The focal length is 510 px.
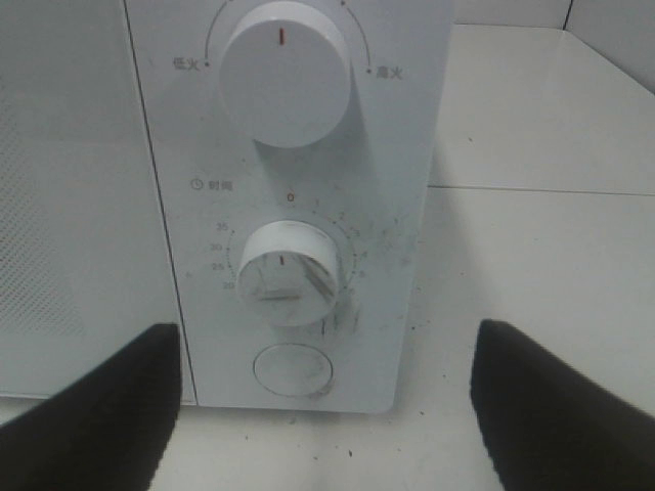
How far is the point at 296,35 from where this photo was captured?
13.4 cm

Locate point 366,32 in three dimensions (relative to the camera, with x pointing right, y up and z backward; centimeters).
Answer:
(1.2, 5.6, -14.9)

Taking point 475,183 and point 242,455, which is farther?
point 475,183

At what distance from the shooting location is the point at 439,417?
0.883 ft

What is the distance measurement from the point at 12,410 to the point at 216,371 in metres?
0.116

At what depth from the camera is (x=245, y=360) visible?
9.01 inches

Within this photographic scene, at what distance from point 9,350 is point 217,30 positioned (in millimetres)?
179

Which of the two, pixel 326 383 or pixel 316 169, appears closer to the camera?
pixel 316 169

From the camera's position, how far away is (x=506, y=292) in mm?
354

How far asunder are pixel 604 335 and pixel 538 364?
0.269 meters

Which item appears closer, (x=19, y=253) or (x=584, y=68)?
(x=19, y=253)

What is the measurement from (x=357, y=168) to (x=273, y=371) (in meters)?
0.110

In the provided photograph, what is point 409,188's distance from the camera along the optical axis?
177 mm

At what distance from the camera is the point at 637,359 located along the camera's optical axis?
1.008 ft

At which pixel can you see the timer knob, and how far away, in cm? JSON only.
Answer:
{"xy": [288, 274], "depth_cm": 17.9}

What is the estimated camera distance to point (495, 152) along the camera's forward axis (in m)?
0.531

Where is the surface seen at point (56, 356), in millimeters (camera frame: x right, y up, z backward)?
(-123, -60, -234)

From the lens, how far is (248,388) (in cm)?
24.0
